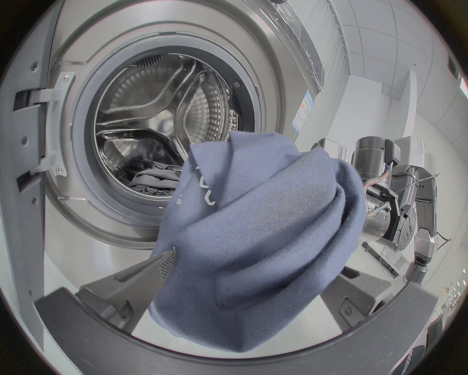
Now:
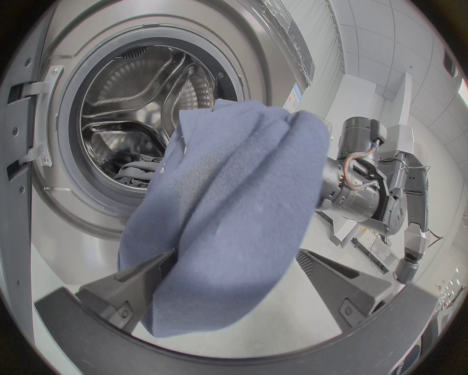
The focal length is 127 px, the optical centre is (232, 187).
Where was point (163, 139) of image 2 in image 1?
[176, 146]
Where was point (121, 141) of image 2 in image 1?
[133, 148]
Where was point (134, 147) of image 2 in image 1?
[147, 154]
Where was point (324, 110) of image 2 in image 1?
[331, 112]
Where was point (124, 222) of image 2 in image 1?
[138, 231]
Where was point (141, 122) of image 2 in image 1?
[153, 129]
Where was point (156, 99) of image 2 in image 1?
[168, 107]
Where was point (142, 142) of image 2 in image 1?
[154, 149]
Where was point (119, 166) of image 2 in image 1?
[133, 173]
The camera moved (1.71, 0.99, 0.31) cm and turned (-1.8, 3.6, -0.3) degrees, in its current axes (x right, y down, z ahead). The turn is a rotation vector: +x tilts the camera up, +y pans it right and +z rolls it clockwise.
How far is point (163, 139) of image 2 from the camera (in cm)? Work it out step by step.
Match in image 1: (176, 146)
Lens distortion: too large to triangulate
Depth ≈ 41.7 cm
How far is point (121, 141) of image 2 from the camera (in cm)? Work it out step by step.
Match in image 1: (133, 148)
Lens distortion: too large to triangulate
Depth ≈ 33.9 cm
